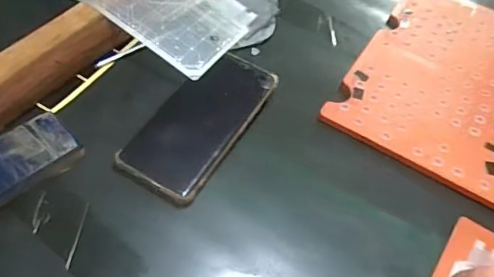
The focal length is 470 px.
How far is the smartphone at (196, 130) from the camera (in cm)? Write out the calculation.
Opposite edges: (243, 59), (147, 187)
Actual size across the line of sight ≈ 14.7 cm
Size in the image = √((243 − 147)² + (187 − 59)²) = 160 px
Depth = focal length × actual size ÷ size in the image = 470 × 14.7 ÷ 160 = 43.2 cm
